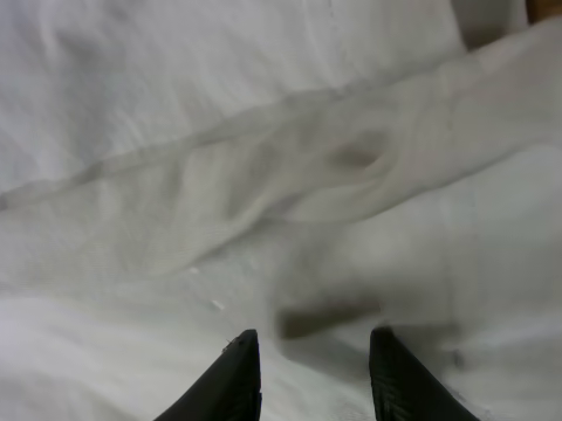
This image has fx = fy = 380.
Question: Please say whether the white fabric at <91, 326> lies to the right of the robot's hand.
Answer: Nope

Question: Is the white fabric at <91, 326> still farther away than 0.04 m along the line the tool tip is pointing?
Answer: Nope

